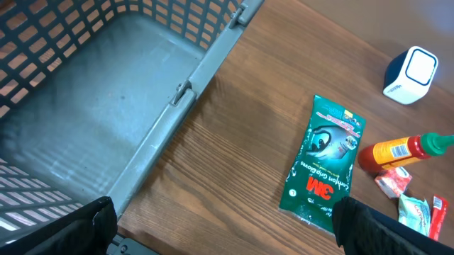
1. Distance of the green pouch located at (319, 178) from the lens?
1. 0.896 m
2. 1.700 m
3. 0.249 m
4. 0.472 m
4. 0.472 m
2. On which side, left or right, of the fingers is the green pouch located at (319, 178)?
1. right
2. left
1. right
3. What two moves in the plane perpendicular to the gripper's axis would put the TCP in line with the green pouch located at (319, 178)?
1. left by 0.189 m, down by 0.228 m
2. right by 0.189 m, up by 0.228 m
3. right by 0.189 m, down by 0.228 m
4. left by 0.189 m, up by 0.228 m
3. right by 0.189 m, down by 0.228 m
